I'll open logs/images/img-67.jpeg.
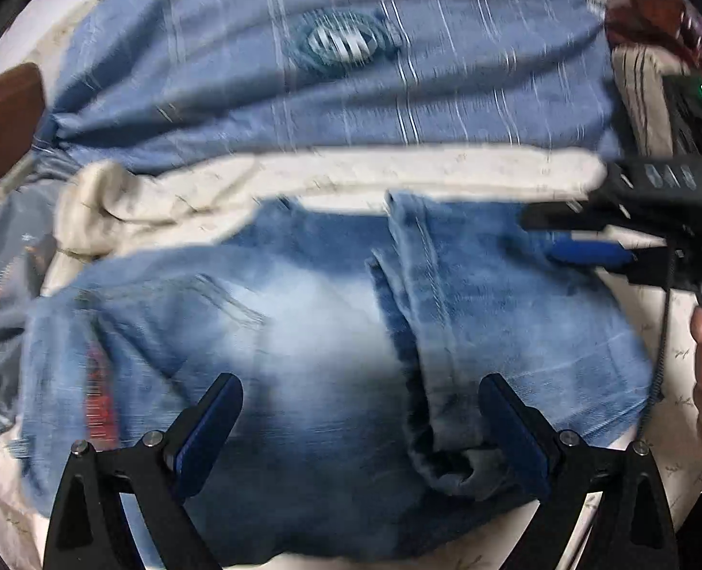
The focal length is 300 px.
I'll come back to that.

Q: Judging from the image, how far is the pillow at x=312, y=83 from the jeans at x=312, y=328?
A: About 12.4 inches
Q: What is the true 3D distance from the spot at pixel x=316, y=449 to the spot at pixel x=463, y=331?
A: About 3.7 inches
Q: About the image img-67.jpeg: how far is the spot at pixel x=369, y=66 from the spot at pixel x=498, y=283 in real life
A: About 12.7 inches
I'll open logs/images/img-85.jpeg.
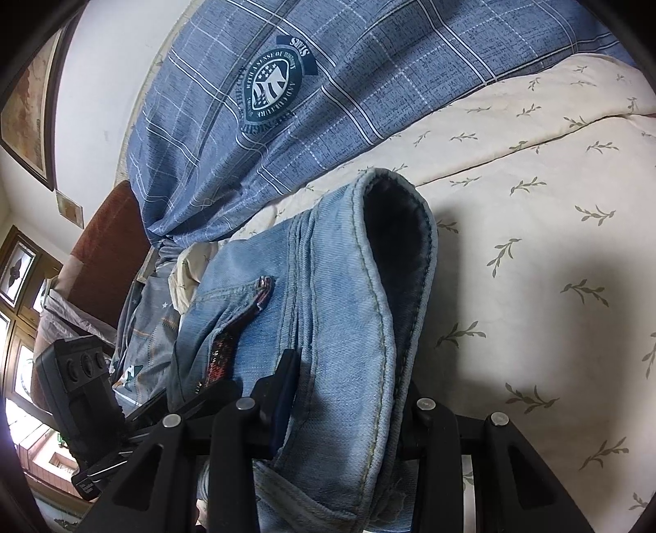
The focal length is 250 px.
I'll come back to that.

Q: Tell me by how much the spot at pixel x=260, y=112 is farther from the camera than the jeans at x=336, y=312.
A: About 6.7 inches
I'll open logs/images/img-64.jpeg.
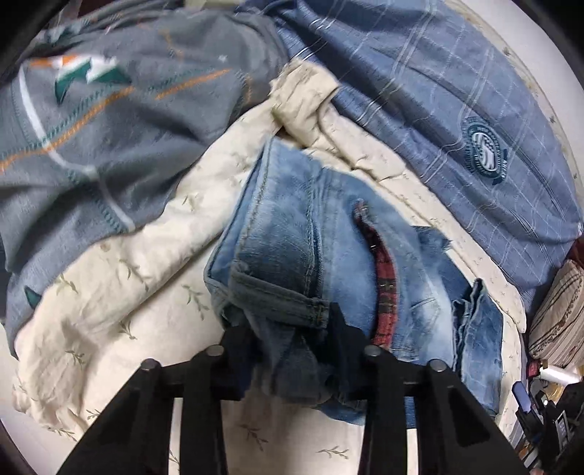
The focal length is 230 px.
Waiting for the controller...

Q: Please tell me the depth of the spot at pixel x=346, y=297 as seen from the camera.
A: About 5.2 inches
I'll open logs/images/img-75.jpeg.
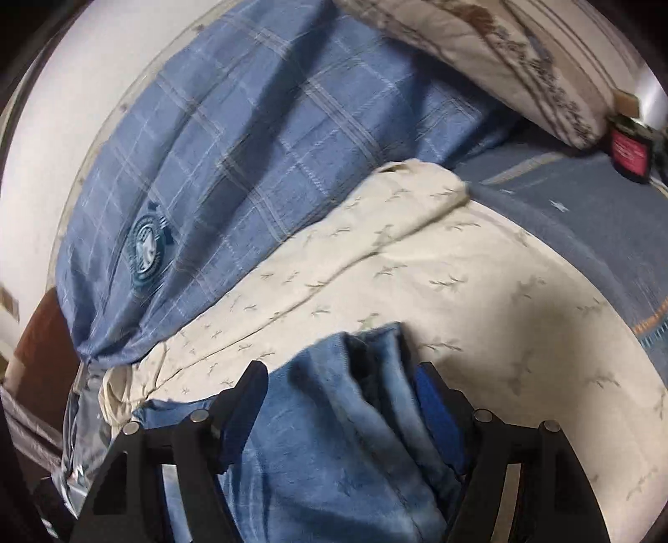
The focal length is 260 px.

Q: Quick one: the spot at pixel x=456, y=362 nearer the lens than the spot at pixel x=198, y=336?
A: Yes
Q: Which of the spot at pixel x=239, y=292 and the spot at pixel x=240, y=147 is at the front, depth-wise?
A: The spot at pixel x=240, y=147
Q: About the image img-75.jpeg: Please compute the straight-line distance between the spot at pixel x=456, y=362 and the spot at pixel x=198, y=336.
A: About 14.4 inches
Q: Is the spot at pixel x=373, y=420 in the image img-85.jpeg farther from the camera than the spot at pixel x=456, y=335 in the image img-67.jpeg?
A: No
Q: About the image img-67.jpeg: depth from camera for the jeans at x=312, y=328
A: About 6.2 inches
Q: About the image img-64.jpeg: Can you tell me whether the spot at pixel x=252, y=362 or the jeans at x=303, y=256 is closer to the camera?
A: The spot at pixel x=252, y=362
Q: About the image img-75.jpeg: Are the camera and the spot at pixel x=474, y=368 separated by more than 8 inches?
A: No
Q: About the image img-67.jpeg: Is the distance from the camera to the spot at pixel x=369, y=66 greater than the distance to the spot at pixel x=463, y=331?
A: Yes
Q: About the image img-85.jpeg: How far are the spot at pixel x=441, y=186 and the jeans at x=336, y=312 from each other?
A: About 5.5 inches
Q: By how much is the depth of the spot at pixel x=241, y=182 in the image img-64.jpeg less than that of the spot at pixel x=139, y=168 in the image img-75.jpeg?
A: 4.4 inches
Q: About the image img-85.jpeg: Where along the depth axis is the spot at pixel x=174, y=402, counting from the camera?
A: About 6.1 inches
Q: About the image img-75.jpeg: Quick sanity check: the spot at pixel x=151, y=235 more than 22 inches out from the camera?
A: No
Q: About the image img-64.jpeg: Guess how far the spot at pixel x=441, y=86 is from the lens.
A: About 10.5 inches
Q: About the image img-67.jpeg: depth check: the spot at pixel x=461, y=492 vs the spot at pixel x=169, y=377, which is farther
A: The spot at pixel x=169, y=377
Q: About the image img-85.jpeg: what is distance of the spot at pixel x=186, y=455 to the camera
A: About 2.2 inches
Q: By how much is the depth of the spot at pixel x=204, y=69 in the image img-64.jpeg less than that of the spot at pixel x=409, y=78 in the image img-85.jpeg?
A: 2.0 inches
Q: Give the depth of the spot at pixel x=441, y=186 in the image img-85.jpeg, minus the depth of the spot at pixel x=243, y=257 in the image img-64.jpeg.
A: 2.7 inches
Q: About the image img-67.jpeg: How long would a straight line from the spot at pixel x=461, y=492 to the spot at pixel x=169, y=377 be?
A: About 5.9 inches
